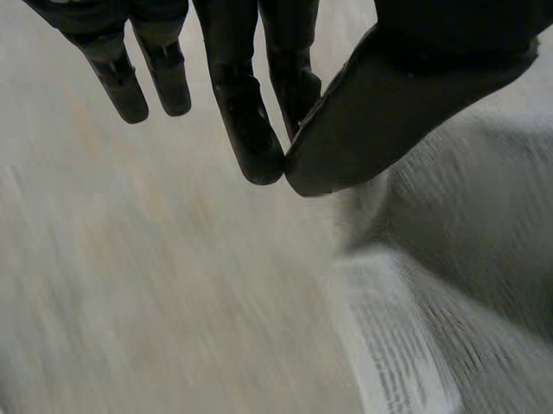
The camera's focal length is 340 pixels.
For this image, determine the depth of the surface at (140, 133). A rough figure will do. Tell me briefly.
It's roughly 20 in from the lens.
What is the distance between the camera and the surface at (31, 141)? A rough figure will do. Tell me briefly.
19 in or so.
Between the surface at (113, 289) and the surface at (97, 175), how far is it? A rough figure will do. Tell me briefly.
7 in or so.
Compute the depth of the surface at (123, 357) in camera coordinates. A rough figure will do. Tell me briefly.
Looks like 18 in.
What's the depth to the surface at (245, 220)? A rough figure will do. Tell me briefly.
The depth is 20 in.
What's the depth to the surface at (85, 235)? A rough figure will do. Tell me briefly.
About 19 in.
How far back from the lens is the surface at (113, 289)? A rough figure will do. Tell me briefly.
18 in from the camera.
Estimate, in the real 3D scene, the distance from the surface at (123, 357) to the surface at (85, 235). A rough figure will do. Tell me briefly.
Looks like 7 in.
